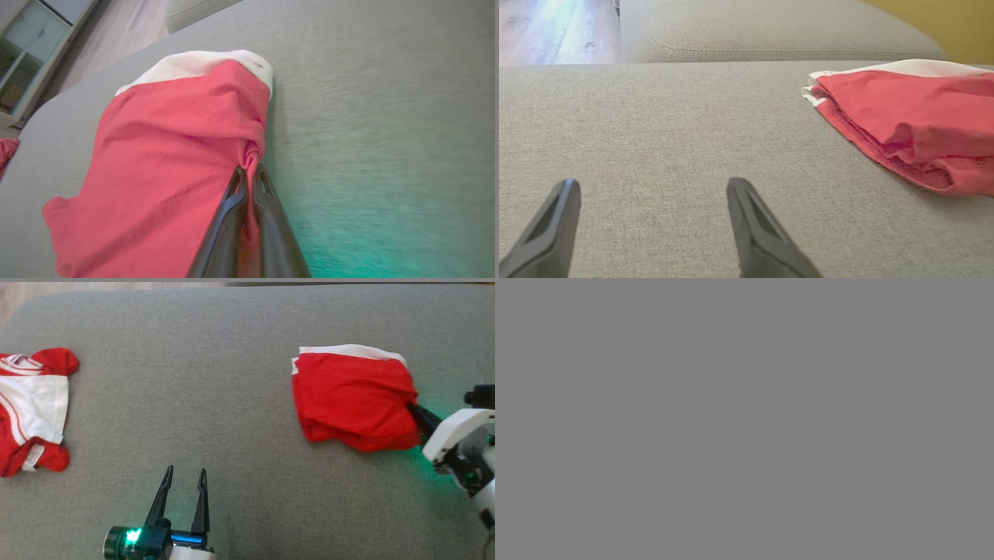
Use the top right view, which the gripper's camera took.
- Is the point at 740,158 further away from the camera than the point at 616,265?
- Yes.
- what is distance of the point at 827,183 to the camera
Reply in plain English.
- Roughly 243 millimetres from the viewpoint.
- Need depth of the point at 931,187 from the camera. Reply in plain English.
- 246 millimetres.
